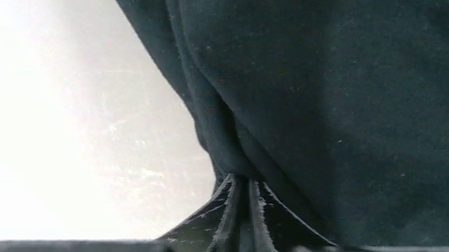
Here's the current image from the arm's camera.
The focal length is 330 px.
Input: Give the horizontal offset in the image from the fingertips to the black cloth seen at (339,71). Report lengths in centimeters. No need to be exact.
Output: right by 3cm
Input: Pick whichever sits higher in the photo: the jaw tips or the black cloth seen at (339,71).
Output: the black cloth seen at (339,71)
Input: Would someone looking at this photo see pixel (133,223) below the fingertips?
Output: yes
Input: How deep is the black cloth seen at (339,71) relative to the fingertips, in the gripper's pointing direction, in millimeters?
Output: 11mm
